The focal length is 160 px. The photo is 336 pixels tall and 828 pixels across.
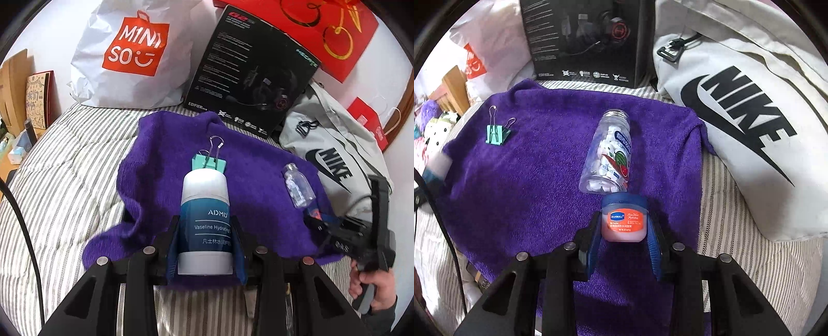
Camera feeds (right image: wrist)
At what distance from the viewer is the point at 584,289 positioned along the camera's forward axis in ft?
0.32

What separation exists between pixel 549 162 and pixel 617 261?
116 mm

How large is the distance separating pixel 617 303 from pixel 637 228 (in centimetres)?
6.6

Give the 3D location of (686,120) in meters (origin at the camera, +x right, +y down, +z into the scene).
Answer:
(0.061, -0.055, 0.141)

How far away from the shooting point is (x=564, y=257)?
67mm

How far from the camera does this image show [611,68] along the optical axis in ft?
0.68

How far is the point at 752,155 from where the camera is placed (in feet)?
0.34

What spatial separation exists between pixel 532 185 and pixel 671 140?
0.478 feet

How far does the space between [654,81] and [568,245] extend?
0.27 meters

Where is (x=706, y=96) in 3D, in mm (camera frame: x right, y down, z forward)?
(80, -78, 126)

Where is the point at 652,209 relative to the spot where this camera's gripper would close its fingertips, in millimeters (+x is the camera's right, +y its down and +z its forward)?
(22, -8, 2)

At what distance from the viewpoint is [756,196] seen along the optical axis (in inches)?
4.45

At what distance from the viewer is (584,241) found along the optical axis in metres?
0.08

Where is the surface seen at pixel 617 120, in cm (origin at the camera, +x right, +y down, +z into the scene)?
(-0.7, -5.0, 13.8)

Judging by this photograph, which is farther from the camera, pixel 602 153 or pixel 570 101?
pixel 570 101

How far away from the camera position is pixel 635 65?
193mm

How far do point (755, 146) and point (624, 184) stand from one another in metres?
0.12

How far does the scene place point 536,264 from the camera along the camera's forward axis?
0.07 meters

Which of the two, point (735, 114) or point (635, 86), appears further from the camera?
point (635, 86)

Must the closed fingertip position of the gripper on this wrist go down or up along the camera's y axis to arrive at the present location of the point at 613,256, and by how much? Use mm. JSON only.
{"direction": "down", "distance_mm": 26}

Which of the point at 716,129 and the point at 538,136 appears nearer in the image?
the point at 716,129

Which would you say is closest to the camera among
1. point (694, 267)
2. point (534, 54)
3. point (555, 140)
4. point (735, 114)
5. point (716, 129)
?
point (694, 267)

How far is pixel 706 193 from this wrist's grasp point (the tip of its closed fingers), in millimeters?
85

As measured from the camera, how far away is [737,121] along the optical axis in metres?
0.11

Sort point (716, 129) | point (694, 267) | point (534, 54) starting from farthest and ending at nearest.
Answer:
1. point (534, 54)
2. point (716, 129)
3. point (694, 267)

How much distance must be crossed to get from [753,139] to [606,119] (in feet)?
0.43

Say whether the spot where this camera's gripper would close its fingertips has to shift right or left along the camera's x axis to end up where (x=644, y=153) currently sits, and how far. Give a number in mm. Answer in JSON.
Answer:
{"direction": "right", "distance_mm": 20}
